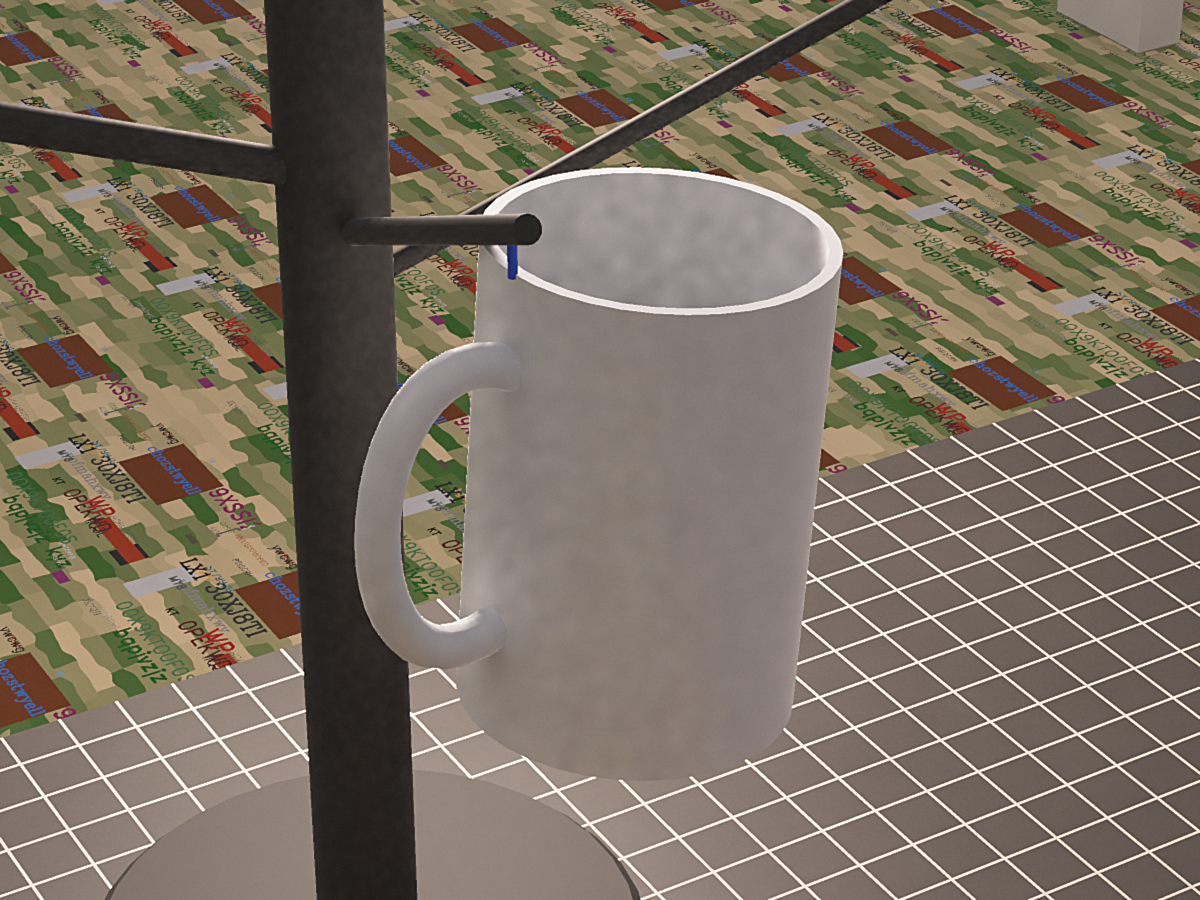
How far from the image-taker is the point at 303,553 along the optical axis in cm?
78.6

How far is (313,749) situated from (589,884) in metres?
0.103

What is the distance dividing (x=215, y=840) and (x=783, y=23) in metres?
2.458

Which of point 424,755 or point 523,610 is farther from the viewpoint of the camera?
point 424,755

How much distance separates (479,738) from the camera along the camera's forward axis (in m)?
0.960

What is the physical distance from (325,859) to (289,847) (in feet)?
0.192

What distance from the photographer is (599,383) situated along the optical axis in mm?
641

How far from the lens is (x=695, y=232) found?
2.309ft

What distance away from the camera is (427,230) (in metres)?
0.677

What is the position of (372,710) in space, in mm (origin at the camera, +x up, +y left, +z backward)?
(-68, 60, -804)

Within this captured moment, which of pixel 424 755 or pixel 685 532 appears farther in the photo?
pixel 424 755

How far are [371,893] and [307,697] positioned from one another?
62 millimetres

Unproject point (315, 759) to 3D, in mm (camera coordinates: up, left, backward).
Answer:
(-83, 76, -818)

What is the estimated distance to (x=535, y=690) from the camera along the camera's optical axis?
68.0cm

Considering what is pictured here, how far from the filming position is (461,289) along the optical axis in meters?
2.729

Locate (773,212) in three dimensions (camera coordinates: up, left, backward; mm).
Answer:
(54, -39, -691)

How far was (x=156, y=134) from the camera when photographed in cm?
71.3

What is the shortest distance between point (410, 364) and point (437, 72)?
2.053ft

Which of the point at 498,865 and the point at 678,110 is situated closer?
the point at 678,110

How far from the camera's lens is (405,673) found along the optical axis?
0.809m

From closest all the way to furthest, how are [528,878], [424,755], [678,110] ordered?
1. [678,110]
2. [528,878]
3. [424,755]

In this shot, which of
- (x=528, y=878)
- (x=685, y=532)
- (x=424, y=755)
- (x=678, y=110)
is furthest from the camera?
(x=424, y=755)

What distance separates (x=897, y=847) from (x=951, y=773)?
4.2cm
